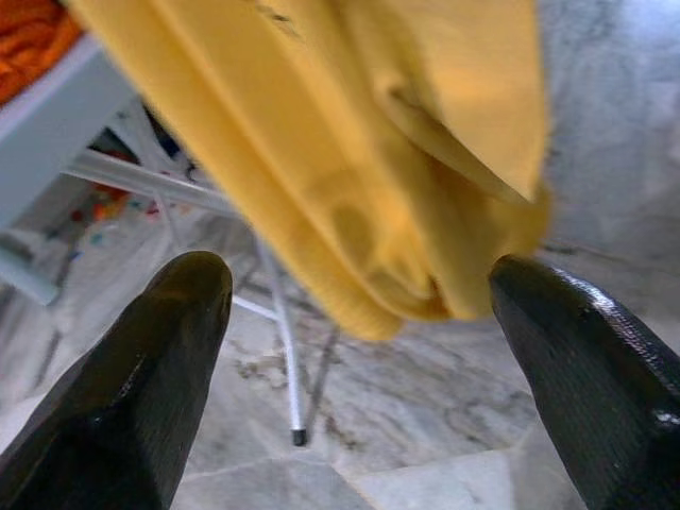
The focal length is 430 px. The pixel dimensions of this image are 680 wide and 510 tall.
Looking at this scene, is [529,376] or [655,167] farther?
[655,167]

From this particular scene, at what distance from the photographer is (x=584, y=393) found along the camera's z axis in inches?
2.68

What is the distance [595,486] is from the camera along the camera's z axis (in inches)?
2.67

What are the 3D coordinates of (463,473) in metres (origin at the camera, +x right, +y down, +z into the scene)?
(0.193, 0.359, 0.702)

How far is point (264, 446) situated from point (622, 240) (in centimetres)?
81.1

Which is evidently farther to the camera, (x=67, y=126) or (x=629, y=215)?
(x=629, y=215)

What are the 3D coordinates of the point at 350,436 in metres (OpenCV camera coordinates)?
(0.008, 0.341, 0.805)

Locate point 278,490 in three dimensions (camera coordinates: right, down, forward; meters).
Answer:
(-0.125, 0.440, 0.798)

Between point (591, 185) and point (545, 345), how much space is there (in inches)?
38.34

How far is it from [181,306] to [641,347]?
0.073 m

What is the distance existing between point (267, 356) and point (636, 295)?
0.752m

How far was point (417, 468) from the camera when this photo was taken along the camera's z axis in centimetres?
73.1

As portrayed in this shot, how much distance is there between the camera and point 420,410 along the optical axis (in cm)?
78.3

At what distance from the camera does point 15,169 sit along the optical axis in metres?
0.302

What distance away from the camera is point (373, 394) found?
2.732 ft

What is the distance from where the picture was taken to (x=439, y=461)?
725mm

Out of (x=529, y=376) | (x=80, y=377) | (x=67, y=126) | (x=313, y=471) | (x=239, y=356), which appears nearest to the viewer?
(x=80, y=377)

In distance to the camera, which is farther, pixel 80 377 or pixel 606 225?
pixel 606 225

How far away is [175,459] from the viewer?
0.243 ft

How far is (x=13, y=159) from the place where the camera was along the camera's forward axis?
11.85 inches

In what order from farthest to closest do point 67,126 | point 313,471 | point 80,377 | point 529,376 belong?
point 313,471 > point 67,126 > point 529,376 > point 80,377

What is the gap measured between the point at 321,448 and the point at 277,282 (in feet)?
1.069
